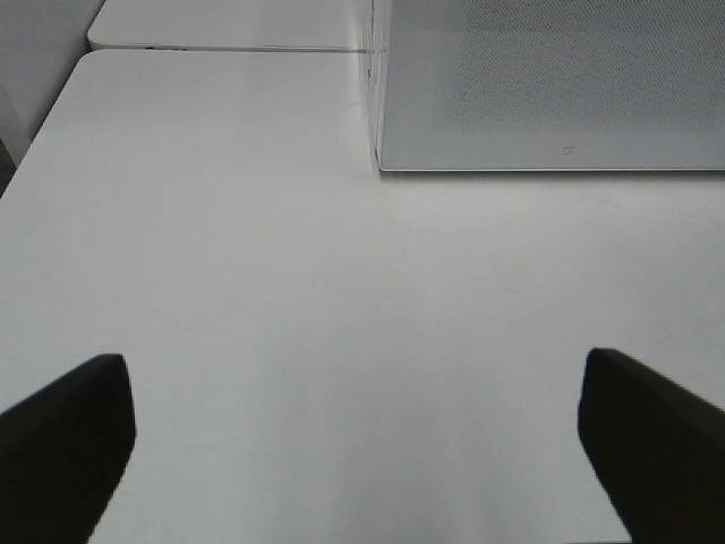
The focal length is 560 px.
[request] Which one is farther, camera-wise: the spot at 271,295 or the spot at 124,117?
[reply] The spot at 124,117
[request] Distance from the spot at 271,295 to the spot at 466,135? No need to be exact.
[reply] Approximately 22 centimeters
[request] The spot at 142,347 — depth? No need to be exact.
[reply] Approximately 42 centimeters
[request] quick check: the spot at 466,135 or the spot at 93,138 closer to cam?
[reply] The spot at 466,135
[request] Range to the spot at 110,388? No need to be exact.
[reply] Approximately 11 centimeters
